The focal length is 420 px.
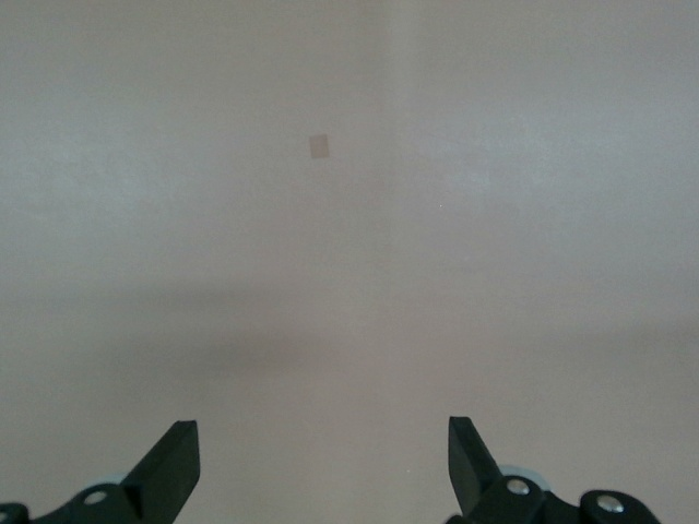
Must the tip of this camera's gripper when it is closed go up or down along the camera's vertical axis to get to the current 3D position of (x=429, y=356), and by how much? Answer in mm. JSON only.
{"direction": "down", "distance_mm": 62}

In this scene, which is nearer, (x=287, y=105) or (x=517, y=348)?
(x=287, y=105)

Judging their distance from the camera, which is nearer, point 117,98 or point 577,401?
point 117,98

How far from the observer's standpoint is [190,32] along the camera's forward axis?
529 millimetres

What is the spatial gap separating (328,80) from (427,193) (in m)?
0.193

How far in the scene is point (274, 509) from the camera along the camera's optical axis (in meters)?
0.621

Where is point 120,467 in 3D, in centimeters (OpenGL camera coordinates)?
(-34.0, -29.4, -61.3)

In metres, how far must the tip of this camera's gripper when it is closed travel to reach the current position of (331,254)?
0.412

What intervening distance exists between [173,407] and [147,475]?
54.4 centimetres

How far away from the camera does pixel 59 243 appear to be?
0.569 metres

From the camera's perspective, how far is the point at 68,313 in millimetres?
582

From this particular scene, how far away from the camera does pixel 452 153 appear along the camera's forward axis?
0.548 meters

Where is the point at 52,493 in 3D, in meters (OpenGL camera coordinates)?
(-0.442, -0.335, -0.619)

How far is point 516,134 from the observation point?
1.784 ft

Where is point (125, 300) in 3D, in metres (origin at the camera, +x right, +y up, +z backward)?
(-0.314, -0.047, -0.579)

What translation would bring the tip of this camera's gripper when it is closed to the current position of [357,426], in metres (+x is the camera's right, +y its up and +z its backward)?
(0.017, -0.166, -0.439)

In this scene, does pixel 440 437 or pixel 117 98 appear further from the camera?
pixel 440 437

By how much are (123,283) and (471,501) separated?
572 millimetres

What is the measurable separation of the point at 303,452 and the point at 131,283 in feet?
1.111

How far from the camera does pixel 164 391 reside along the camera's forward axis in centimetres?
59.7

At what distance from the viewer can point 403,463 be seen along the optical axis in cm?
61.0

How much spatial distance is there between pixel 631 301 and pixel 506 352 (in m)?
0.182

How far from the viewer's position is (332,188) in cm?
55.6

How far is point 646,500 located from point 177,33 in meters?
0.912

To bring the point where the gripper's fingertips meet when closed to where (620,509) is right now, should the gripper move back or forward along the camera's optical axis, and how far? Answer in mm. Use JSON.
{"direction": "back", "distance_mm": 73}
